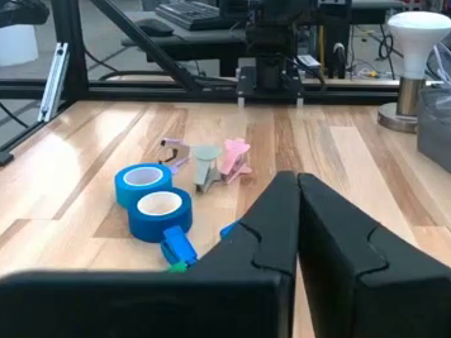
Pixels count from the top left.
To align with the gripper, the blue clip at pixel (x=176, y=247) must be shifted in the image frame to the right.
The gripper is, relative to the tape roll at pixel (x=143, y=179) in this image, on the right.
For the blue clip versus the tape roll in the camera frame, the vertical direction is down.
